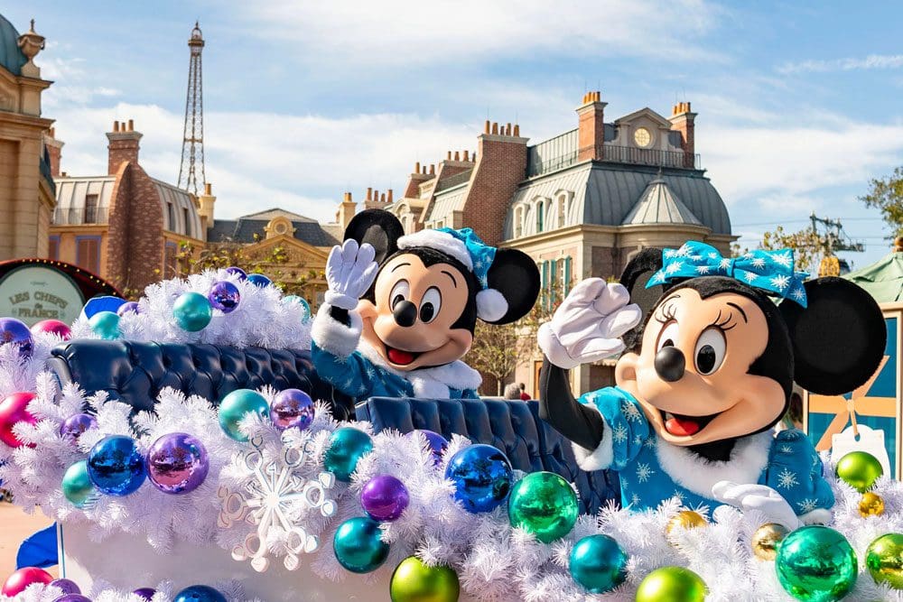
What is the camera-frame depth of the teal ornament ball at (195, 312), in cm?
490.2
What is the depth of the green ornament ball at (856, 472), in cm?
381.1
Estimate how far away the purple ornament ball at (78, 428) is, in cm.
335.7
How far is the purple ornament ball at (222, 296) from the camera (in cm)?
501.6
